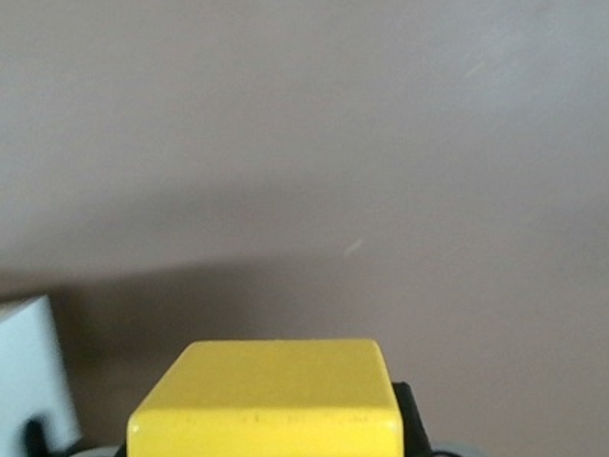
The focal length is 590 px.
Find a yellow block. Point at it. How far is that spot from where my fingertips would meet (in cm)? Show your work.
Where the fingertips would meet: pixel (283, 410), depth: about 16.4 cm
Yellow block: pixel (265, 444), depth: about 10.6 cm
Forward = object depth - fingertip depth = 10.6 - 16.4 = -5.8 cm
Right of the fingertips: about 0.1 cm
Down from the fingertips: about -1.5 cm
Straight-line distance = sqrt(forward^2 + right^2 + down^2) = sqrt((-5.8)^2 + 0.1^2 + (-1.5)^2) = 6.0 cm
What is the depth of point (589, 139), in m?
0.419
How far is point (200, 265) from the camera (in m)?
0.444
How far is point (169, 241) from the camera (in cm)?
44.3
